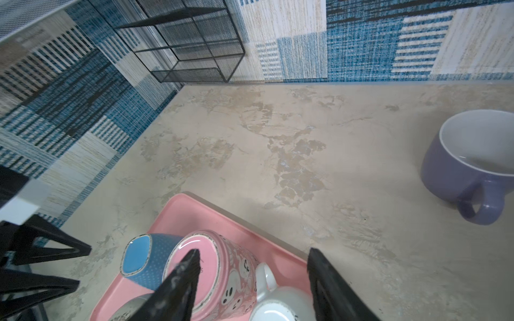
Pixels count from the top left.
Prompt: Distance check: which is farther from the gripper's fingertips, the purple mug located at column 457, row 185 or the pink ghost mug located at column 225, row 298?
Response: the purple mug

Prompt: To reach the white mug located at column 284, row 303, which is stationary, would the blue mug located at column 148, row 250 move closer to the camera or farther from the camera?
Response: closer

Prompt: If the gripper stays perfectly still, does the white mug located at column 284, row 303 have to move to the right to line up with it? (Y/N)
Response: N

